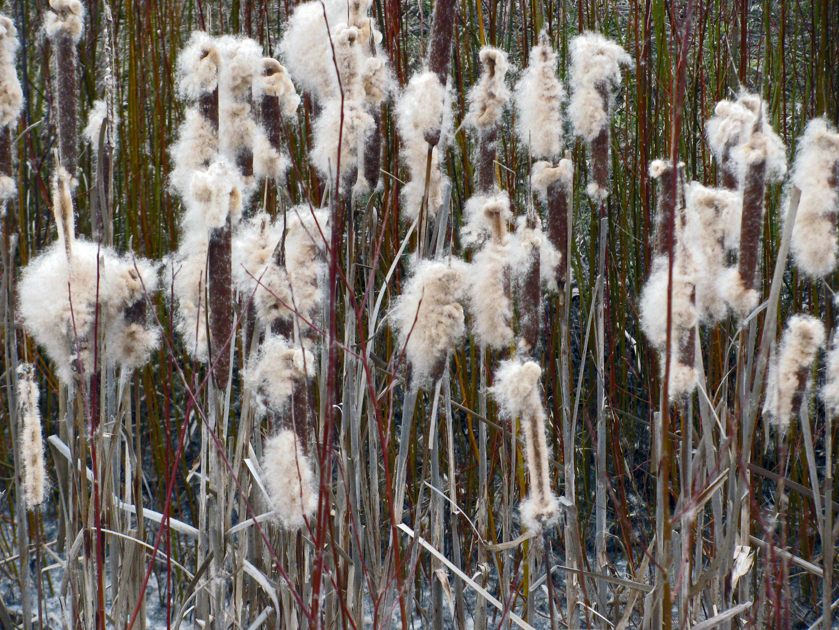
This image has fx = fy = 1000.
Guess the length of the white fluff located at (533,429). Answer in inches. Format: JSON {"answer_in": 5.7}
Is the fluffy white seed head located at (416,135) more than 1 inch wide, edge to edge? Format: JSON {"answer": true}
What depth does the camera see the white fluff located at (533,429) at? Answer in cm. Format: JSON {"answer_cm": 85.4}
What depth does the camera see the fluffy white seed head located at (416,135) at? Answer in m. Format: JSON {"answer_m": 0.970}
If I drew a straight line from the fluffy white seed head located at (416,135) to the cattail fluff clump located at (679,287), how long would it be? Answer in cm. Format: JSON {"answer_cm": 29.0}
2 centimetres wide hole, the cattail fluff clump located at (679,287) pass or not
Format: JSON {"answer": false}
